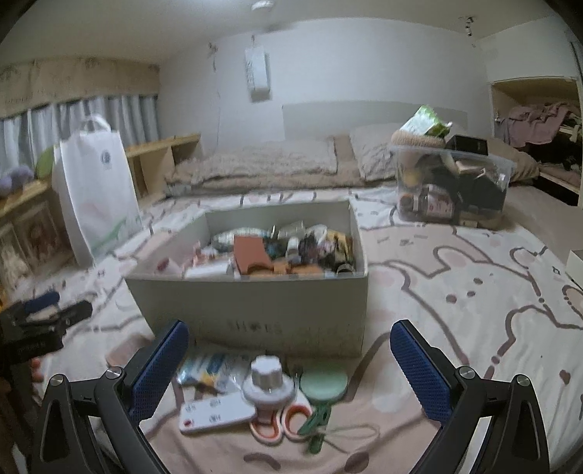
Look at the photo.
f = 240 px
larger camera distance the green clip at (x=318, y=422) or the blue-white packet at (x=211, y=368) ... blue-white packet
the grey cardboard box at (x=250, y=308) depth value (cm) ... 24
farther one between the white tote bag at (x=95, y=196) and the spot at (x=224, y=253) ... white tote bag at (x=95, y=196)
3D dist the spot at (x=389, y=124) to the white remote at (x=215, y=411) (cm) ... 132
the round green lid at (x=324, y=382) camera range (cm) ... 21
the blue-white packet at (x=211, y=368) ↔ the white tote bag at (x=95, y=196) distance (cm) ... 60
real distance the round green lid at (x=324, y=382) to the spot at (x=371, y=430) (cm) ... 7
